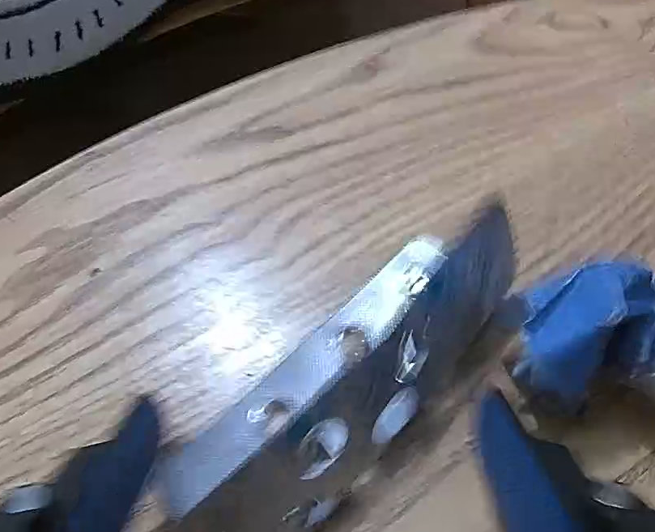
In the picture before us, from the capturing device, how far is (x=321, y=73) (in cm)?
21.9

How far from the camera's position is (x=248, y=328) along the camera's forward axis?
14.3 cm

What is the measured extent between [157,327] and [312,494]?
7.3 centimetres

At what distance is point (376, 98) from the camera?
0.21 m

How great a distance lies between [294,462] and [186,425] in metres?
0.04

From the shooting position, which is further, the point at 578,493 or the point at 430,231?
the point at 430,231

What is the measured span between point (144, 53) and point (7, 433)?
24.17 inches

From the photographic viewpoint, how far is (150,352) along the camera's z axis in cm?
13.8

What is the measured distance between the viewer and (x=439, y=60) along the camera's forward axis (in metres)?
0.22

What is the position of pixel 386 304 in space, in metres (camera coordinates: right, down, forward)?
(0.013, 0.008, 0.107)

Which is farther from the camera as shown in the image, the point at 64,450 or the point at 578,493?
the point at 64,450

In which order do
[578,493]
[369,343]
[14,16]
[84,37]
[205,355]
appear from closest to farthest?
[578,493]
[369,343]
[205,355]
[14,16]
[84,37]

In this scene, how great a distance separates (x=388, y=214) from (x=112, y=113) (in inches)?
23.70

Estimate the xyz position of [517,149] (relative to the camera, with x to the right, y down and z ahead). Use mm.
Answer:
(76, -46, 184)

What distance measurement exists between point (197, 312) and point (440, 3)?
123.6 cm

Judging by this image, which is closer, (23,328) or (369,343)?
(369,343)

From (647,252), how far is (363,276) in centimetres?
10.4

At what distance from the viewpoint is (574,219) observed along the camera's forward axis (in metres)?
0.16

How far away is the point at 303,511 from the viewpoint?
0.10 m

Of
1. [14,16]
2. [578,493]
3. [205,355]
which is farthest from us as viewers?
[14,16]

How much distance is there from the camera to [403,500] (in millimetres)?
111

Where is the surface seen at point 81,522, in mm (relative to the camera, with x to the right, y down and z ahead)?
(-42, 44, 70)

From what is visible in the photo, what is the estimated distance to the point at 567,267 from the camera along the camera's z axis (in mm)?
149
